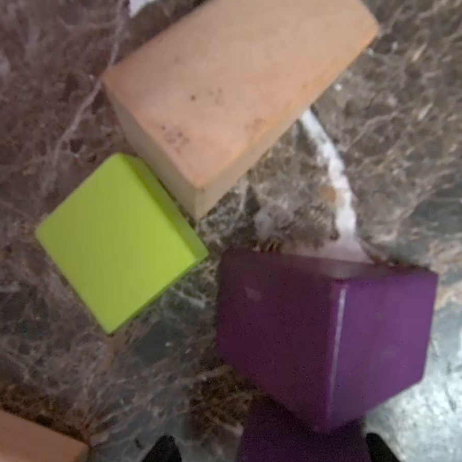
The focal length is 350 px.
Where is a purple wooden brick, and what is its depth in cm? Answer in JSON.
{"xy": [323, 324], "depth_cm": 6.7}
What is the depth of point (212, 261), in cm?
9.6
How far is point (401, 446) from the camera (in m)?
0.10
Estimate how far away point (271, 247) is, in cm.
9.4
